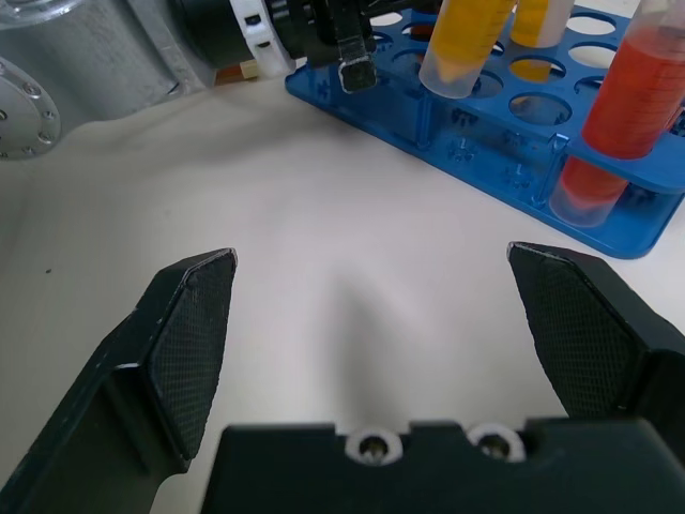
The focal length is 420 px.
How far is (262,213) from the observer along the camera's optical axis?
21.3 cm

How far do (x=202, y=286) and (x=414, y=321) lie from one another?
0.109 metres

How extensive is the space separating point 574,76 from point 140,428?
0.782ft

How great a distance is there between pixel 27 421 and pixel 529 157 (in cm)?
24.4

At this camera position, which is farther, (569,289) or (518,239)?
(518,239)

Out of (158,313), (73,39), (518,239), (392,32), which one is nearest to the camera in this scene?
(158,313)

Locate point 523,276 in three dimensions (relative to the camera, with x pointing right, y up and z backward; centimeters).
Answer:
(4.2, -0.5, -9.5)

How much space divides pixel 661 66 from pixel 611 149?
1.35 inches

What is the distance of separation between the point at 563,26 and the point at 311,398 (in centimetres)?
23.1

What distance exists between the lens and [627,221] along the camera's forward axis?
0.197 meters

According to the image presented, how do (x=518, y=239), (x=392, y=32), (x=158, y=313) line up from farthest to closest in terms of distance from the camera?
1. (x=392, y=32)
2. (x=518, y=239)
3. (x=158, y=313)

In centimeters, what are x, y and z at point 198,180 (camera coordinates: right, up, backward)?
(-7.6, 4.2, -23.0)

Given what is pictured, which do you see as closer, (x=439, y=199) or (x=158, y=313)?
(x=158, y=313)

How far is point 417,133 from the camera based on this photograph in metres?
0.227

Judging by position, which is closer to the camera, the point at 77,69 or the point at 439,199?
the point at 77,69

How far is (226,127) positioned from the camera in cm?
26.1

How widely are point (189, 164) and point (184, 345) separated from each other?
0.625 ft

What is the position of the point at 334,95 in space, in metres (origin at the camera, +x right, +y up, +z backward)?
(-0.002, 0.098, -0.258)

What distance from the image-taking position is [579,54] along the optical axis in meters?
0.242

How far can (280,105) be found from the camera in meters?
0.275

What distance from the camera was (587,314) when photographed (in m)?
0.072

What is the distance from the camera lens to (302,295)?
0.596 ft

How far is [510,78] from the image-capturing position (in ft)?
0.692
